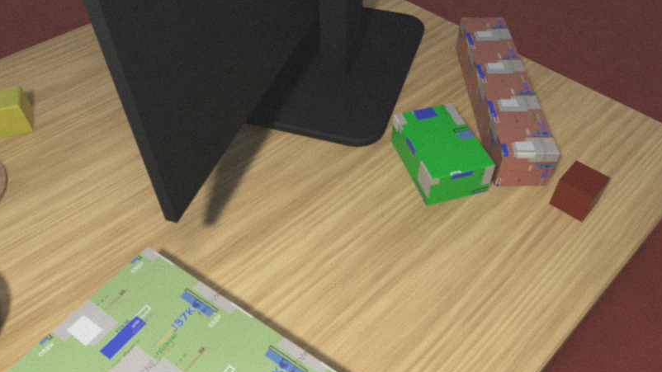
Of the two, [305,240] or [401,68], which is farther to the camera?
[401,68]

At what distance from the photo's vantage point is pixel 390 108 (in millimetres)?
494

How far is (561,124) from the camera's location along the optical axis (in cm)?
49.1

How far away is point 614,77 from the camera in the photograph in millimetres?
1646

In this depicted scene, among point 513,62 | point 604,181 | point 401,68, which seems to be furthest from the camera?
point 401,68

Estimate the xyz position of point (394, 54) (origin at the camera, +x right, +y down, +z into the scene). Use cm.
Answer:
(6.5, -13.4, 55.1)

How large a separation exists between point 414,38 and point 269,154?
218 millimetres

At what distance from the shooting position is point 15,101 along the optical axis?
18.61 inches

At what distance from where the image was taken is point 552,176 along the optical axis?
1.471 ft

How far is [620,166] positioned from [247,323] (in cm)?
33.7

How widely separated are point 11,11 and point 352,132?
1.956 meters

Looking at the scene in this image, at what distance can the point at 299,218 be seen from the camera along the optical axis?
421 mm

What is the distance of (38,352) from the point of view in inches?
12.54

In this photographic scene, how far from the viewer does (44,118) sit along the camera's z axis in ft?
1.658

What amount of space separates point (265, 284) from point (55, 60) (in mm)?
363

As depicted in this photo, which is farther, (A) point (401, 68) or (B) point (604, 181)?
(A) point (401, 68)

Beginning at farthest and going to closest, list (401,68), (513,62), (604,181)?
(401,68) → (513,62) → (604,181)

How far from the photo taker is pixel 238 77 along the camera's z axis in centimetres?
35.8

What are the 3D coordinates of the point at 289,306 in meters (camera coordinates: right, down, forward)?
(-0.028, 0.082, 0.370)

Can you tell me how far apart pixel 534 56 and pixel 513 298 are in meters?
1.537

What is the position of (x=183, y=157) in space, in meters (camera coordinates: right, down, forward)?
(-0.085, -0.016, 0.314)

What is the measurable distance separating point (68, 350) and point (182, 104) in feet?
0.521
